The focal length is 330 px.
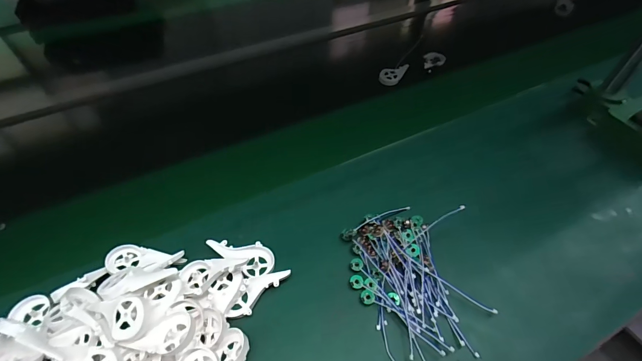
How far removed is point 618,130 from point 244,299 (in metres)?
0.676

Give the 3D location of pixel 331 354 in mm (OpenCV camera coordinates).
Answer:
(12, 201, 381)

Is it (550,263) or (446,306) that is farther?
(550,263)

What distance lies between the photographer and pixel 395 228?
1.539 feet

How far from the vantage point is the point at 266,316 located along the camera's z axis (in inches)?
15.78

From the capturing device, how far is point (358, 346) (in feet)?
1.274

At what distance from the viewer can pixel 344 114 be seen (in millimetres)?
903

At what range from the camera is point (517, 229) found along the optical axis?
487 mm

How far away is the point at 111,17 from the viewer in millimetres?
1028

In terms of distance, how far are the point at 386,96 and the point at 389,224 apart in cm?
51.1

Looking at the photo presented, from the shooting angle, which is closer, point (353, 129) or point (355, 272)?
point (355, 272)

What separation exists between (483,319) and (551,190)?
0.828ft

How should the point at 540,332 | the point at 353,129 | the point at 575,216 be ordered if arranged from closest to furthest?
the point at 540,332
the point at 575,216
the point at 353,129

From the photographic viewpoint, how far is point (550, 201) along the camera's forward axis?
511mm

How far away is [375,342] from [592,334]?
10.44 inches

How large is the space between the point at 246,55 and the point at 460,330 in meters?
0.704

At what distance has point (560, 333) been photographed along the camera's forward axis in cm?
40.5

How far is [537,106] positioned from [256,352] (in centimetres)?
72.3

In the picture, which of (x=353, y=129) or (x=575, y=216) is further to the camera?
(x=353, y=129)

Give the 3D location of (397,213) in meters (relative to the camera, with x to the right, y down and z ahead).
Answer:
(0.115, 0.051, 0.500)

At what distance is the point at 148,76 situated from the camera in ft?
2.617

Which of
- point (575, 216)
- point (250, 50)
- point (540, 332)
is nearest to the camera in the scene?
point (540, 332)

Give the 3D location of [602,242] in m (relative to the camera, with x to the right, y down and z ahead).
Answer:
(0.407, 0.090, 0.480)
